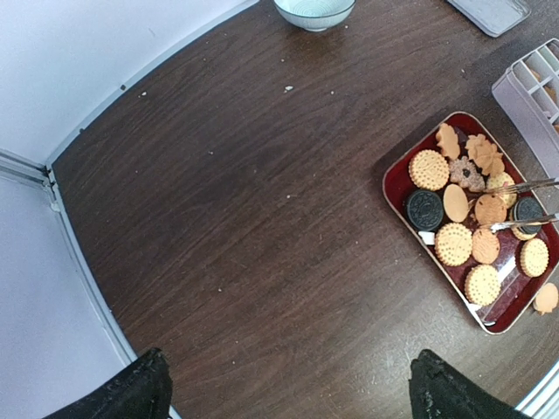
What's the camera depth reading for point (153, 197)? Around 34.6 cm.
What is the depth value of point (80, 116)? I'd estimate 38.7 cm.
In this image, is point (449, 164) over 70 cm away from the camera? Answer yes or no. No.
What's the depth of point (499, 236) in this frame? Point (499, 236) sits about 29.2 cm away.
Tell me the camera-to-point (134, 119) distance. Somewhere near 36.9 cm.
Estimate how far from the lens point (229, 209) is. Close to 33.3 cm.
